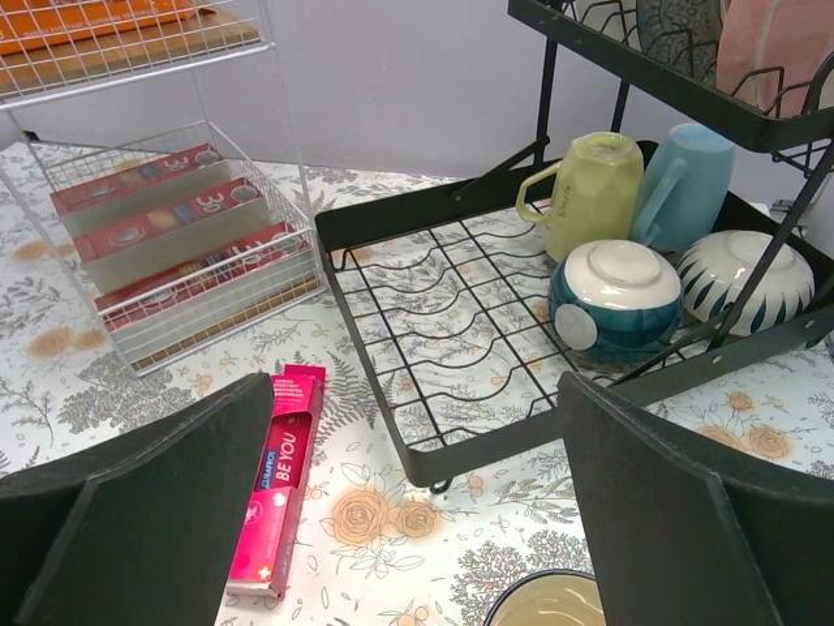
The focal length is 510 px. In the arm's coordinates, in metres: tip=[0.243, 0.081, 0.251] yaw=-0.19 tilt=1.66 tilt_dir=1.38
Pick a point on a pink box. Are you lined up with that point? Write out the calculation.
Pink box: at (258, 570)
Where the gripper would land if lowered straight down: (434, 620)
Error right in the picture ≈ -0.105 m
Error up in the picture ≈ 0.017 m
Picture right, in the arm's axes = (cos(yaw), sin(yaw)) = (cos(-0.19), sin(-0.19)) = (0.982, -0.189)
Picture up, in the arm's axes = (-sin(yaw), cos(yaw)) = (0.189, 0.982)
Move = error right * picture right + error up * picture up = -0.105 * (0.982, -0.189) + 0.017 * (0.189, 0.982) = (-0.100, 0.037) m
Goal = tip + move = (0.243, 0.081) + (-0.100, 0.037) = (0.143, 0.118) m
Length of the move = sqrt((-0.100)^2 + 0.037^2) = 0.107 m
Lined up (within 0.02 m)? 0.107 >= 0.02, so no
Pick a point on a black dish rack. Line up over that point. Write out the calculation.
Black dish rack: at (435, 221)
Where the gripper would land if lowered straight down: (434, 620)
Error right in the picture ≈ 0.009 m
Error up in the picture ≈ 0.378 m
Picture right, in the arm's axes = (cos(yaw), sin(yaw)) = (cos(-0.19), sin(-0.19)) = (0.982, -0.189)
Picture up, in the arm's axes = (-sin(yaw), cos(yaw)) = (0.189, 0.982)
Move = error right * picture right + error up * picture up = 0.009 * (0.982, -0.189) + 0.378 * (0.189, 0.982) = (0.080, 0.369) m
Goal = tip + move = (0.243, 0.081) + (0.080, 0.369) = (0.323, 0.450) m
Length of the move = sqrt(0.080^2 + 0.369^2) = 0.378 m
Lined up already (within 0.02 m)? 0.378 >= 0.02, so no
